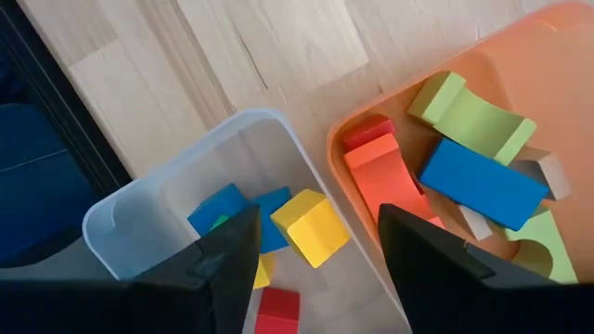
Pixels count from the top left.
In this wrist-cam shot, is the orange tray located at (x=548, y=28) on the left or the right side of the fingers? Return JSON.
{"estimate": "right"}
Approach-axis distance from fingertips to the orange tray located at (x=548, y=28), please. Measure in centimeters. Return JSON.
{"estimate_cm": 10.8}
